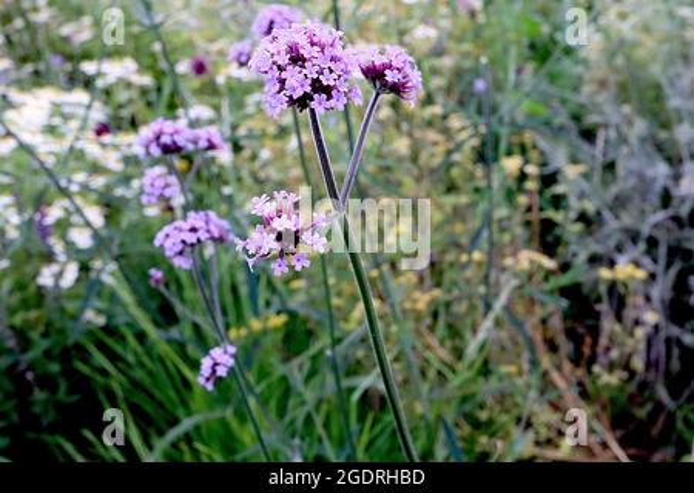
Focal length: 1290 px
Give your best guess for how wide the tall green stem at <364, 295> is. Answer in mm. Answer: 4 mm
what depth is the tall green stem at <364, 295> at
Answer in mm. Answer: 521 mm
